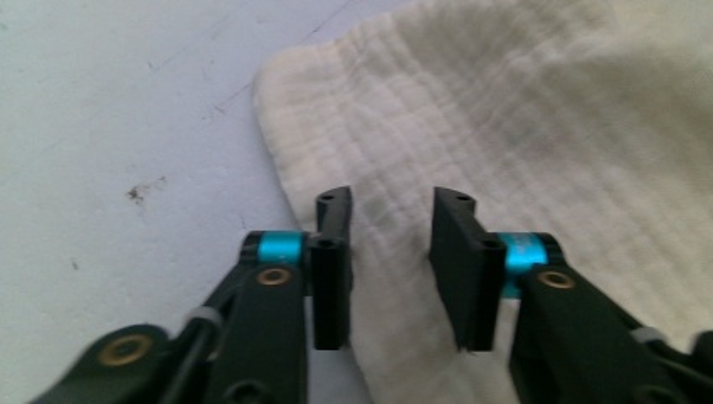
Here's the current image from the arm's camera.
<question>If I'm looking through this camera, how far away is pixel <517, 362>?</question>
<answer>About 6.9 cm.</answer>
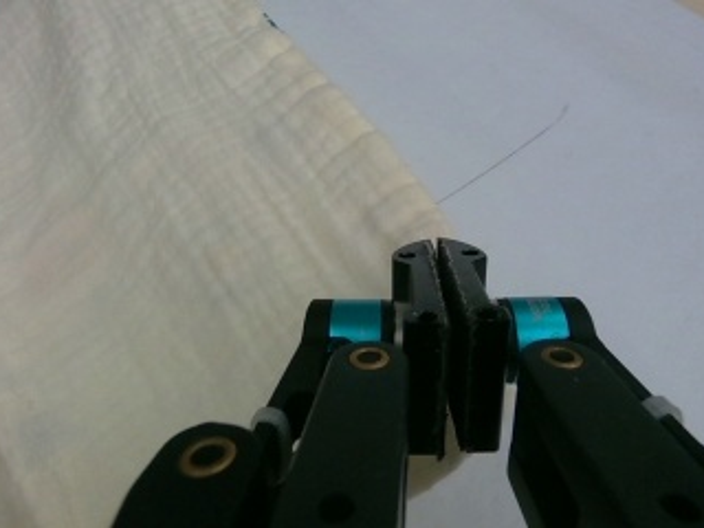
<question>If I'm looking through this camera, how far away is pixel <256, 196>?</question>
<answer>About 18.9 cm.</answer>
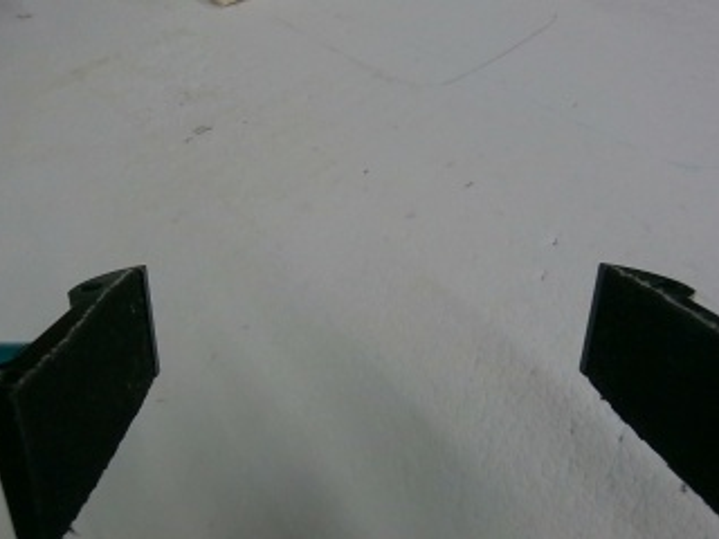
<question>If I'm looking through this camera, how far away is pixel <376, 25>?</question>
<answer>About 30.2 cm.</answer>
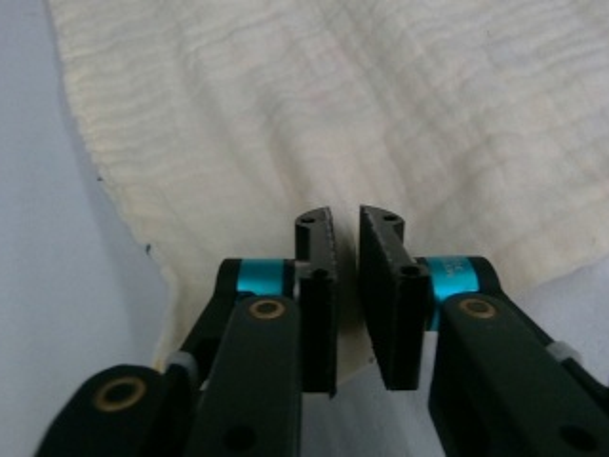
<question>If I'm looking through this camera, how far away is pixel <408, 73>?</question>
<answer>About 13.9 cm.</answer>
